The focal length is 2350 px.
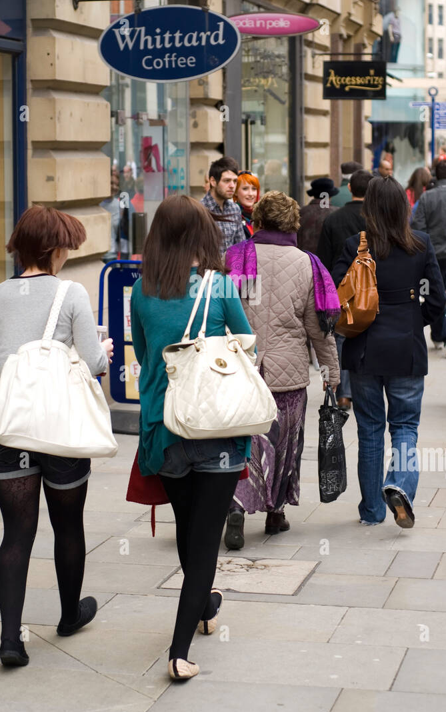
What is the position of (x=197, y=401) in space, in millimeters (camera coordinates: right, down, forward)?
(-88, 157, 8214)

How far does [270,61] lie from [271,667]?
75.3ft

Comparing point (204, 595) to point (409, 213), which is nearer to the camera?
point (204, 595)

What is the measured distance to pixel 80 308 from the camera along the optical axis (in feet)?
28.4

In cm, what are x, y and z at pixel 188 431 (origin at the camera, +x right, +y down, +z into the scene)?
(-12, 26, 819)

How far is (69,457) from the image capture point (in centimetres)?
870

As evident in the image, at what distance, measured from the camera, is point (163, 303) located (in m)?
8.49

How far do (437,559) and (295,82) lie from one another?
22566 millimetres

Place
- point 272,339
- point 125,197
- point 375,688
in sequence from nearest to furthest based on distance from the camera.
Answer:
1. point 375,688
2. point 272,339
3. point 125,197

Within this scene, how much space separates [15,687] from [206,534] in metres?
0.87

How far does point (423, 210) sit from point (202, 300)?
1582 centimetres

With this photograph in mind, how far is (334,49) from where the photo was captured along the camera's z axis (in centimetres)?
3688

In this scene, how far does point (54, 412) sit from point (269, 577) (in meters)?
2.73

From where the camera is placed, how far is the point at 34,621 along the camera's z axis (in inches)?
381

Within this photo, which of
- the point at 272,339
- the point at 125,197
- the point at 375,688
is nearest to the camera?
the point at 375,688

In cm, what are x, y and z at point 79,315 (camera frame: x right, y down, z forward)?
(-53, -15, 861)

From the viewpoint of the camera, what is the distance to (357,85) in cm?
3338

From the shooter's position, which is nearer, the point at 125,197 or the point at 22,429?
the point at 22,429

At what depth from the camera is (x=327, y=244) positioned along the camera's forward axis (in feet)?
59.9

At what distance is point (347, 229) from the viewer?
18091 mm

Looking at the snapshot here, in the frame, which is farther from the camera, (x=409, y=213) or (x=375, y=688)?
(x=409, y=213)

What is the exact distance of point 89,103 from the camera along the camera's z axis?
19.1 meters

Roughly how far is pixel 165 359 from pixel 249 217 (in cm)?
1072
